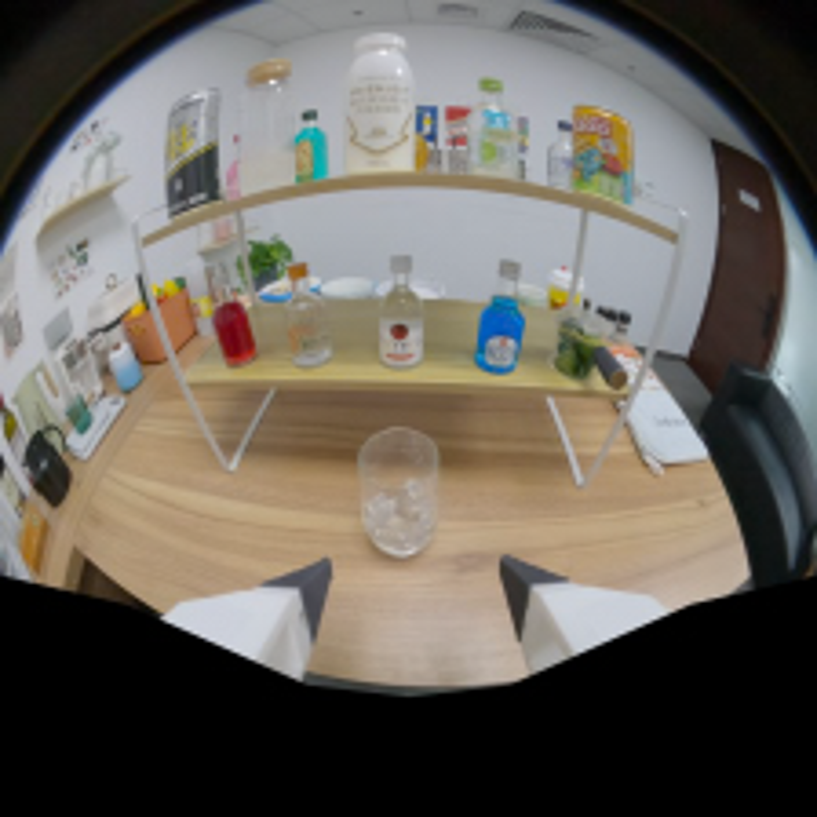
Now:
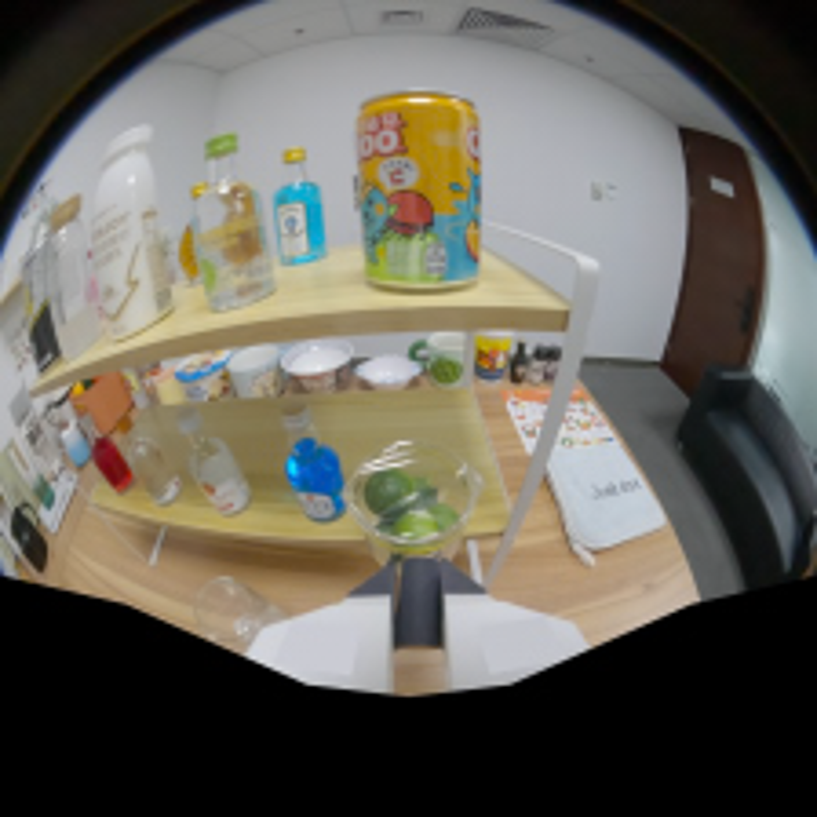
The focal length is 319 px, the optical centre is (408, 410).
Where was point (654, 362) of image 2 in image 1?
[681, 357]
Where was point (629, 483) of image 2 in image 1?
[679, 420]
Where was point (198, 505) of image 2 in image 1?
[358, 363]
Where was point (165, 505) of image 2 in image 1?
[312, 367]
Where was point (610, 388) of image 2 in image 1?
hidden
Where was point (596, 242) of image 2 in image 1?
[635, 235]
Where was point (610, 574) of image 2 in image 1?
[674, 486]
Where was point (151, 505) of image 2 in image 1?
[289, 369]
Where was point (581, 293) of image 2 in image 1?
[683, 229]
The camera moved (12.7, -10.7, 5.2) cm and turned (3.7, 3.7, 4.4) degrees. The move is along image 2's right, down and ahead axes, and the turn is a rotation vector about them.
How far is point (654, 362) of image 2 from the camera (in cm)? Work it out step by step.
Match in image 1: (681, 357)
Lens distortion: too large to triangulate
Estimated depth ≈ 221.0 cm
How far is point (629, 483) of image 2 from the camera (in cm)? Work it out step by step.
Match in image 1: (679, 420)
Lens distortion: too large to triangulate
Estimated depth ≈ 41.1 cm
